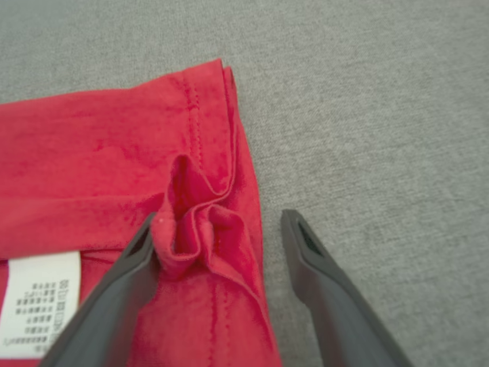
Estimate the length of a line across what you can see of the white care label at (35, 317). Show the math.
Physical span ≈ 3.3 cm
Endpoints: (28, 359), (48, 255)
Apparent span = √((48 − 28)² + (359 − 255)²) = 106 px
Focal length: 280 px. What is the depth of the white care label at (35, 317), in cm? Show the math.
Distance = focal length × physical span / apparent span = 280 × 3.3 / 106 = 8.7 cm
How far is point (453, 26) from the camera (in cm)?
13.9
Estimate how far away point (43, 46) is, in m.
0.183
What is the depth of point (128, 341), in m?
0.072
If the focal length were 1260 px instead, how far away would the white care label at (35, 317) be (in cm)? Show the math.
Distance = focal length × physical span / apparent span = 1260 × 3.3 / 106 = 39.2 cm
